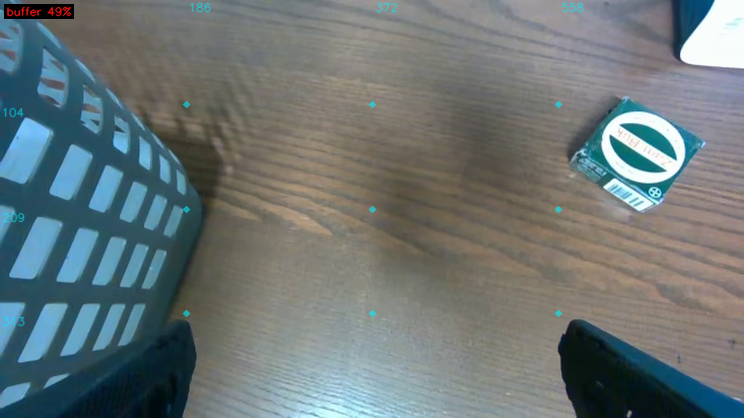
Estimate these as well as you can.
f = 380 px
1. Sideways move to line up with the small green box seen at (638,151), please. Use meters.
right 0.193m
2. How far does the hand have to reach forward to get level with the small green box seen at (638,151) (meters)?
~0.194m
